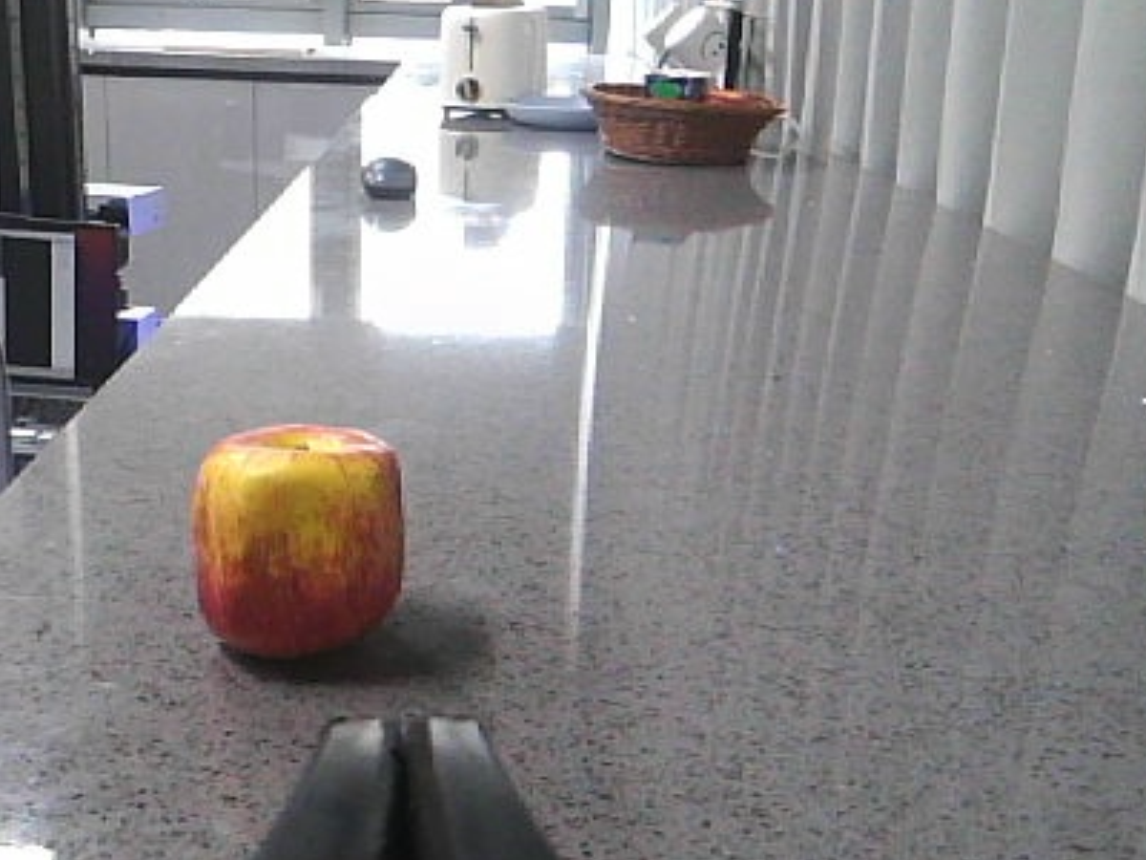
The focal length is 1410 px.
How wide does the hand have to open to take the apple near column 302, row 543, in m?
~0.06 m
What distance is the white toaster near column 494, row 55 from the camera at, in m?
~2.17 m
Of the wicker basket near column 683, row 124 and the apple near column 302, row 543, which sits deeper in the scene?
the wicker basket
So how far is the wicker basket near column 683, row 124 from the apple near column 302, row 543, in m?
~1.37 m
